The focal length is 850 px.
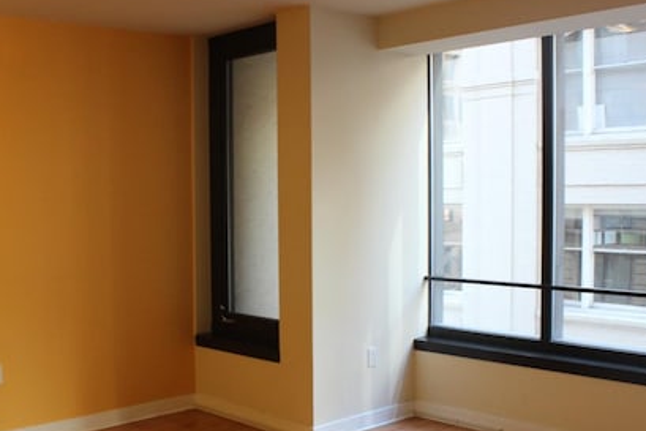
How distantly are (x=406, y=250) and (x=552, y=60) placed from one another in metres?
1.39

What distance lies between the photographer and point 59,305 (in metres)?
4.93

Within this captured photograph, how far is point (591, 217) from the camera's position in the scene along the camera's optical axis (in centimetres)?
480

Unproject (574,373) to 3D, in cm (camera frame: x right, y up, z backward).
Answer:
(137, -86, -462)

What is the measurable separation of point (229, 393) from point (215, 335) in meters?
0.41

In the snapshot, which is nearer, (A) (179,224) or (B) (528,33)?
(B) (528,33)

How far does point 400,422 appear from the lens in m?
5.17

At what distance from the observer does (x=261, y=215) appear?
5.30 metres

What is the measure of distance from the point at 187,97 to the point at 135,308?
140 cm

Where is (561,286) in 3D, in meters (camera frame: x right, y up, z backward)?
(1.36, -0.41, -4.86)

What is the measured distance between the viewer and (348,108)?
4906mm

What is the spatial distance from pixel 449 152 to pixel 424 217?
0.45 metres

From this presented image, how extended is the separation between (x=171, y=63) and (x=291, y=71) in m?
1.04

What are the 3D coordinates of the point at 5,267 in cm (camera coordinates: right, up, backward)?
(-178, -29, -471)

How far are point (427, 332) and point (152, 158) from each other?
2066 millimetres

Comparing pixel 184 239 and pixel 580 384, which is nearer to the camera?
pixel 580 384

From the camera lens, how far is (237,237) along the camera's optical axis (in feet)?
18.0

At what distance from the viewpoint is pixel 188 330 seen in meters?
5.56

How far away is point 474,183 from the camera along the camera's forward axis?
17.7 feet

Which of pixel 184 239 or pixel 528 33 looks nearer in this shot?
pixel 528 33

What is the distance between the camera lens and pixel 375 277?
16.7 ft
